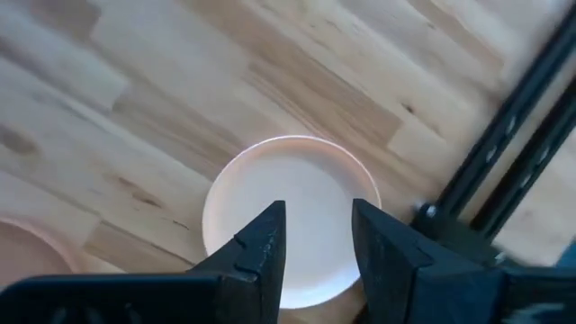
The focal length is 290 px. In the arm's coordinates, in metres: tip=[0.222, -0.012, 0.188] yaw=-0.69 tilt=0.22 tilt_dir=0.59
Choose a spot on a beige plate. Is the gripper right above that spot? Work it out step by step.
Beige plate: at (299, 170)
Where the gripper would land: (291, 152)
Offset right in the picture ≈ 0.008 m
Offset up in the picture ≈ -0.021 m
Picture right, in the arm's axes = (cos(yaw), sin(yaw)) = (cos(-0.69), sin(-0.69)) = (0.771, -0.637)
Picture up, in the arm's axes = (-sin(yaw), cos(yaw)) = (0.637, 0.771)
Move = offset right · picture right + offset up · picture up = 0.008 · (0.771, -0.637) + (-0.021) · (0.637, 0.771) = (-0.007, -0.021) m
New position = tip + move = (0.222, -0.012) + (-0.007, -0.021) = (0.215, -0.033) m
Distance to move = √((-0.007)² + (-0.021)²) = 0.022 m
Lined up (within 0.02 m)? 0.022 ≥ 0.02, so no
